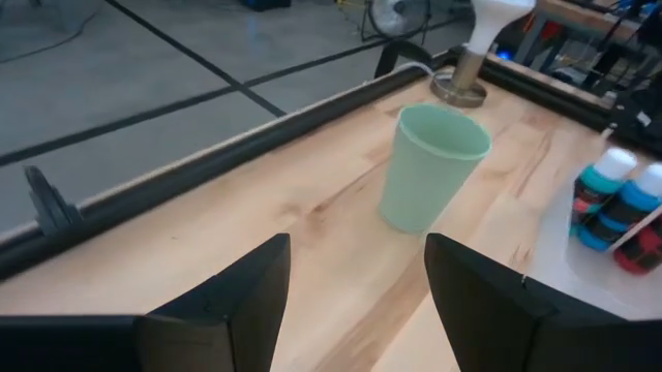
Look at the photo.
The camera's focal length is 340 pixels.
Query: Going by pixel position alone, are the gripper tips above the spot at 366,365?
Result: yes
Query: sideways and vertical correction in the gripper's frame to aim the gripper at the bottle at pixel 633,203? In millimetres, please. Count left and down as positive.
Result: [-277, 66]
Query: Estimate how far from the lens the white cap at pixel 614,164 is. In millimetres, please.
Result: 307
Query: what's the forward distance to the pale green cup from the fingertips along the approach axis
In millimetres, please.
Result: 154
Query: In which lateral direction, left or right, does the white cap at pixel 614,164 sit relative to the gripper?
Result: right
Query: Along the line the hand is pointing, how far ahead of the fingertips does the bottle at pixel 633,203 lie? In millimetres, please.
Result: 199
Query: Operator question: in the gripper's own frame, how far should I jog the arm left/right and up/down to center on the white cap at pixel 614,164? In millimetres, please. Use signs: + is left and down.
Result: [-251, 28]
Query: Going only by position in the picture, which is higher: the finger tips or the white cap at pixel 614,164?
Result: the white cap at pixel 614,164
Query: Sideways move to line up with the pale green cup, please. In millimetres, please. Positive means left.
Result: -71
